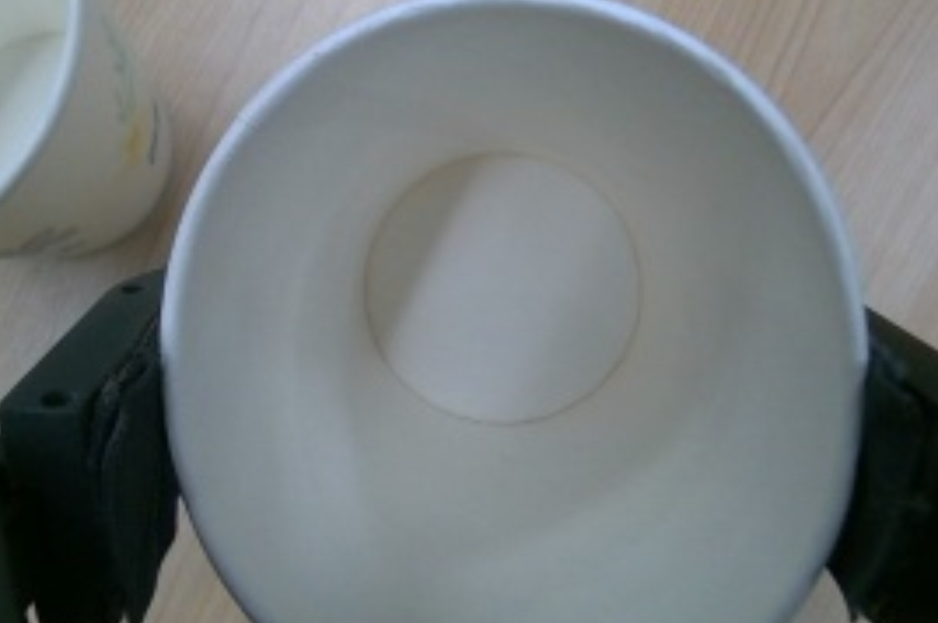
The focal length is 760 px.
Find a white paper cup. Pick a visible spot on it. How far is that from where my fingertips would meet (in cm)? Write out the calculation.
Where the fingertips would meet: pixel (457, 348), depth ≈ 11.2 cm
White paper cup: pixel (512, 358), depth ≈ 13.1 cm
Forward = object depth - fingertip depth = 13.1 - 11.2 = 1.9 cm
Right of the fingertips ≈ 1.1 cm
Down from the fingertips ≈ 0.3 cm
Straight-line distance = sqrt(forward^2 + right^2 + down^2) = sqrt(1.9^2 + 1.1^2 + 0.3^2) = 2.2 cm
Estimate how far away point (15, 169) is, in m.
0.101
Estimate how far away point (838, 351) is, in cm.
7.8
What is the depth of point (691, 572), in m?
0.084
